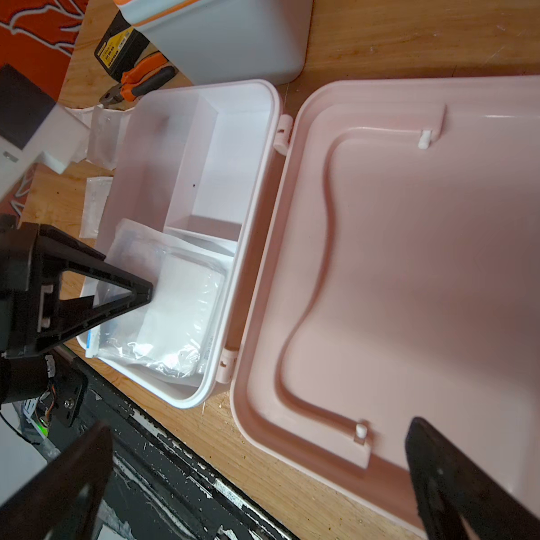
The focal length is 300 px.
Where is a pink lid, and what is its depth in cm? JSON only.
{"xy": [427, 306], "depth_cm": 17.9}
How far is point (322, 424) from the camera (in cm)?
18.6
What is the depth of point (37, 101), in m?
0.17
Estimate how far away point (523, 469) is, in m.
0.15
